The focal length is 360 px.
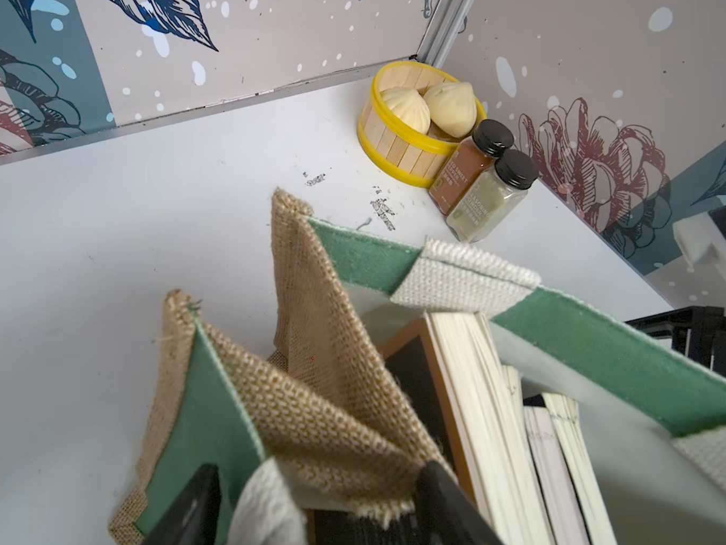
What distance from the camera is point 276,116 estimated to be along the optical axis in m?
0.476

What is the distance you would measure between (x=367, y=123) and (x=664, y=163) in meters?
0.413

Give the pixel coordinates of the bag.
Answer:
[327, 432]

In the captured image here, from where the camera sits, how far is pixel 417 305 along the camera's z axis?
0.141 metres

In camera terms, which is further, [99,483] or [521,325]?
[99,483]

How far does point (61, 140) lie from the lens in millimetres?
370

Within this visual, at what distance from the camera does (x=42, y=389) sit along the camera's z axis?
23.9cm

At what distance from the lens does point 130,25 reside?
35.2 cm

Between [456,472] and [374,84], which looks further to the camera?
[374,84]

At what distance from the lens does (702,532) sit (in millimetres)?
168

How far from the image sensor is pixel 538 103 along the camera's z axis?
0.631m

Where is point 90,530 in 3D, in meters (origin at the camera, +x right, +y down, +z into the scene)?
(-0.179, 0.159, 0.214)

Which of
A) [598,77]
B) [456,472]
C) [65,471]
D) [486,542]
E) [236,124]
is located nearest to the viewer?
[486,542]

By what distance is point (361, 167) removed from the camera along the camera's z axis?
481 millimetres

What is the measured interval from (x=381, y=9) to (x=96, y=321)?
22.92 inches

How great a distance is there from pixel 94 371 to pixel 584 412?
320 millimetres

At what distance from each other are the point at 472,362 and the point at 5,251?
38.1 cm

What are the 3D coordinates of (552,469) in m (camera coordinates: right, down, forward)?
(0.071, 0.070, 0.147)
